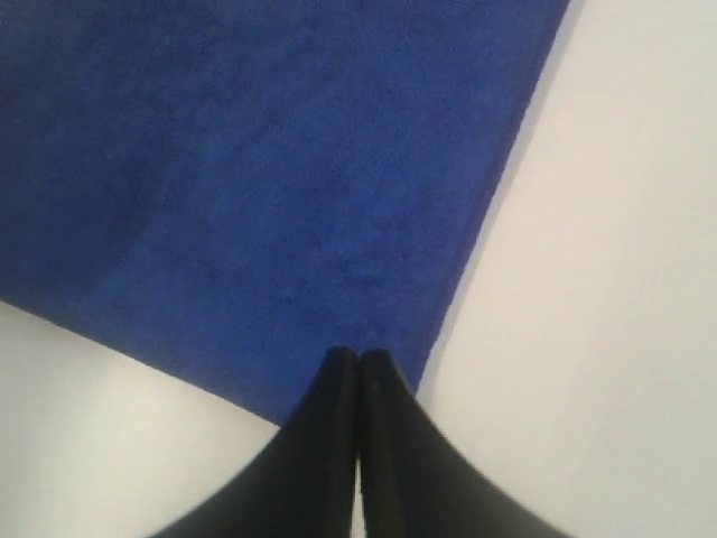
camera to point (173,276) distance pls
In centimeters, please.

That's 24.4 cm.

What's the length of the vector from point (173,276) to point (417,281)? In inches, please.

Best guess: 4.3 in.

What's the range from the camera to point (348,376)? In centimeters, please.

The camera is 10.1 cm from point (348,376).

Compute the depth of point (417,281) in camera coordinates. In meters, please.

Depth: 0.217 m.

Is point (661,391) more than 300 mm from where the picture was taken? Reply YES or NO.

NO

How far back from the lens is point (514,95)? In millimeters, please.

209 mm, roughly.

